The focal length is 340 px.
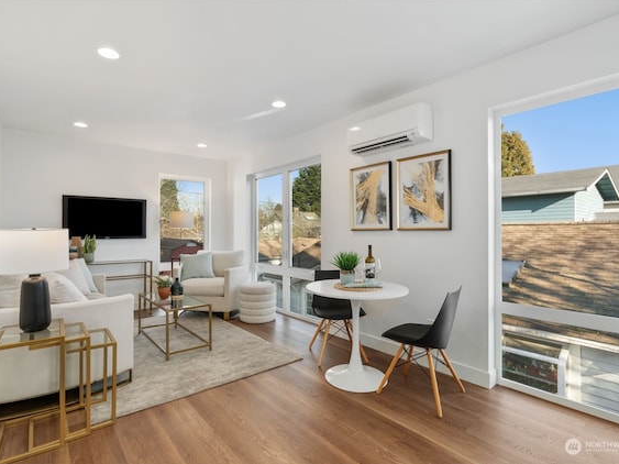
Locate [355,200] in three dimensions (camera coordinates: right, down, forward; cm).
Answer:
(50, -34, 373)

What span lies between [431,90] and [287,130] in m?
1.87

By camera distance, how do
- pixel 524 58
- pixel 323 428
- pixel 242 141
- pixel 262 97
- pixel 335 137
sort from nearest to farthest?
pixel 323 428
pixel 524 58
pixel 262 97
pixel 335 137
pixel 242 141

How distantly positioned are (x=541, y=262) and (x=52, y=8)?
11.9 ft

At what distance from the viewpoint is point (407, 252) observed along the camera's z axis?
327 cm

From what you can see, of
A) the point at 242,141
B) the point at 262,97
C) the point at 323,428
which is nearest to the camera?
the point at 323,428

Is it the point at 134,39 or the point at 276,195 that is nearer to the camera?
the point at 134,39

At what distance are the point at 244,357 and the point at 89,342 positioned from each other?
148cm

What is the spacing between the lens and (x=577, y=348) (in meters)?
2.40

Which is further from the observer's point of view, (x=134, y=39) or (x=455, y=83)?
(x=455, y=83)

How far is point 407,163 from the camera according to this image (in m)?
3.26

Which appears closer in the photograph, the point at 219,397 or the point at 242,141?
the point at 219,397

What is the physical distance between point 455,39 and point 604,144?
1205 mm

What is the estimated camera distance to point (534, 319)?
8.51 feet

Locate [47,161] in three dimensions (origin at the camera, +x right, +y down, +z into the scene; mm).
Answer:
(-3563, -966, 4437)

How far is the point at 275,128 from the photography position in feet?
13.9

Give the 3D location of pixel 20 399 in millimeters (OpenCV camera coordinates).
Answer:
(-1883, 1090, 2117)

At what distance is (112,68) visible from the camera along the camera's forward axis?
2.62 meters

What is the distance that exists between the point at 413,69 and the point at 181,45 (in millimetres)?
1790

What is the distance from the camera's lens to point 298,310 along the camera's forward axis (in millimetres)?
4785

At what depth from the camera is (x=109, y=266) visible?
16.0ft

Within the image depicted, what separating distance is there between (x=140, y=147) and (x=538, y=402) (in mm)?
5570

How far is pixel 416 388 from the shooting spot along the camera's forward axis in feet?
8.71
